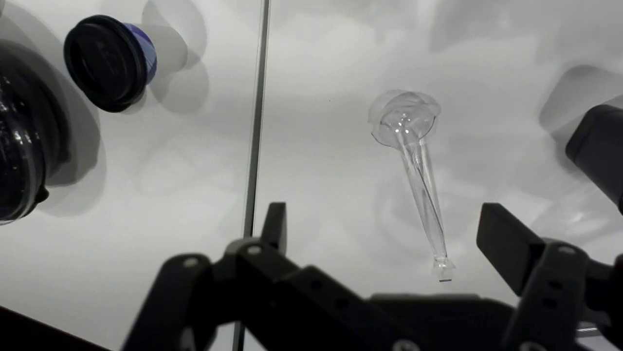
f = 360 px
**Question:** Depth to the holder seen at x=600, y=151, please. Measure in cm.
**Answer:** 29.2

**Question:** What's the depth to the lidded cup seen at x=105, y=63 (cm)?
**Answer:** 31.8

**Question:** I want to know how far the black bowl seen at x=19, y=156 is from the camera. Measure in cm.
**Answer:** 40.9

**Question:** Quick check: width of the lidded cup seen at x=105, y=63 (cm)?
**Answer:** 7.9

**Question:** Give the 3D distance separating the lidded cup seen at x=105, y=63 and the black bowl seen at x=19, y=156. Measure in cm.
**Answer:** 19.2

